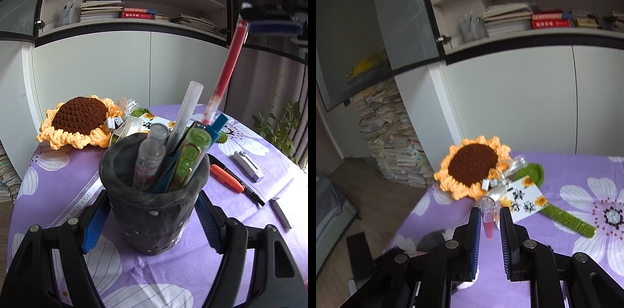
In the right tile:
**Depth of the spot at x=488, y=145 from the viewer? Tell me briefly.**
About 47.6 centimeters from the camera.

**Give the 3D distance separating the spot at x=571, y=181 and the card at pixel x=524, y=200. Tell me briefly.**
About 13.9 centimeters, straight-line.

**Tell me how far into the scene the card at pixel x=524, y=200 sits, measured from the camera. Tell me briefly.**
Roughly 31.2 centimeters from the viewpoint.

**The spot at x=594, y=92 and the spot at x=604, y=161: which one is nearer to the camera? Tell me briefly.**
The spot at x=604, y=161, I think.

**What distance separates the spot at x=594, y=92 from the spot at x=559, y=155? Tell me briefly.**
Looks like 28.9 centimeters.

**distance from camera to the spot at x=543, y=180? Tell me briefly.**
That's 36.8 centimeters.

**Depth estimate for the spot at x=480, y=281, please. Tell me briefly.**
Around 22.4 centimeters.

